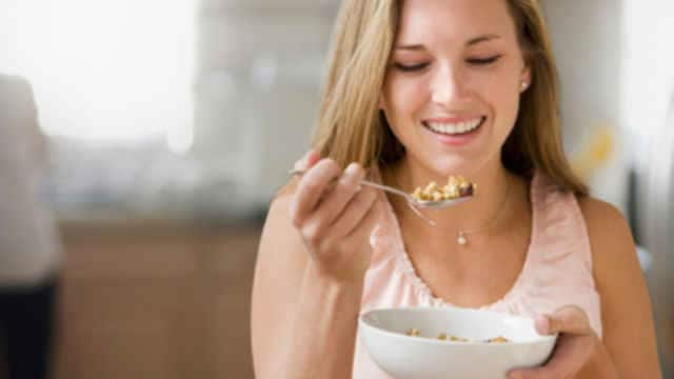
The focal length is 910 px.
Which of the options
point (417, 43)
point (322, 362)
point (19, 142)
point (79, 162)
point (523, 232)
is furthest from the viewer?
point (79, 162)

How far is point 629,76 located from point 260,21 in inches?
69.0

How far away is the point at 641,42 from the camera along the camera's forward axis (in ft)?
12.8

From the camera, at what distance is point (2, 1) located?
4.38 meters

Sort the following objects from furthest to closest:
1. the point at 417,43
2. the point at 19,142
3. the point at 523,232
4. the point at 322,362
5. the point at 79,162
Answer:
the point at 79,162, the point at 19,142, the point at 523,232, the point at 417,43, the point at 322,362

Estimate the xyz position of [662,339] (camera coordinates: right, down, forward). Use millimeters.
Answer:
(1128, 519, 3162)

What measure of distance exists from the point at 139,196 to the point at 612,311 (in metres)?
3.03

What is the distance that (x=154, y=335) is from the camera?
144 inches

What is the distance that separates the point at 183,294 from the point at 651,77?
2123 mm

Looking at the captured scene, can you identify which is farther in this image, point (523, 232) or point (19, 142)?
point (19, 142)

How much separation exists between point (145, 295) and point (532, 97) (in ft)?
8.41

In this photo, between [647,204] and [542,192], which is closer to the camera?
[542,192]

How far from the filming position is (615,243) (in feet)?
4.54

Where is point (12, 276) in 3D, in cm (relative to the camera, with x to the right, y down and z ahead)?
(-114, 31, 321)

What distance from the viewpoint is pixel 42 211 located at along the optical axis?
3.24m

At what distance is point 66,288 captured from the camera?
11.9 ft

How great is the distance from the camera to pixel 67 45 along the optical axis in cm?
434

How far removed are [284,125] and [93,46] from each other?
0.99 meters

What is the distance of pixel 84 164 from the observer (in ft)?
13.9

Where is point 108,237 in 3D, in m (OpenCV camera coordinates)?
(-0.91, 0.19, 3.64)

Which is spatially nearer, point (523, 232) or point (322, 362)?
point (322, 362)

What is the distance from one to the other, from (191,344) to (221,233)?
0.46m

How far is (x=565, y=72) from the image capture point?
4.27 metres
